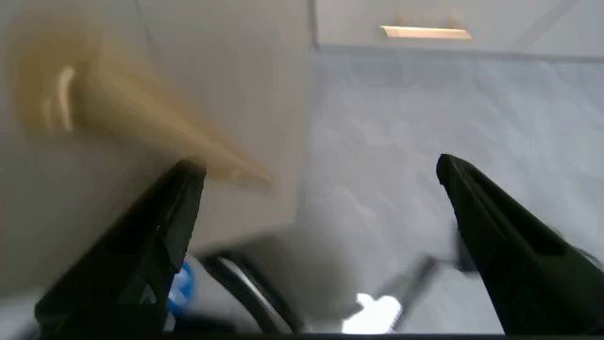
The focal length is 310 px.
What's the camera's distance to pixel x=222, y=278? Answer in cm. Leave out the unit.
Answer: 48.2
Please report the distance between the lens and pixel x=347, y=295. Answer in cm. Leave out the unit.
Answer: 75.5
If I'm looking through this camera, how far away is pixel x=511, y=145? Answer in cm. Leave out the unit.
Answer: 78.5
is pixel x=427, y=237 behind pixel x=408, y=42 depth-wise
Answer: Yes.
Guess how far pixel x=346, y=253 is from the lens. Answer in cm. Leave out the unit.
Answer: 76.4
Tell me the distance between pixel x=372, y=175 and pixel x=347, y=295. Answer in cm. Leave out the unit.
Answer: 30.5
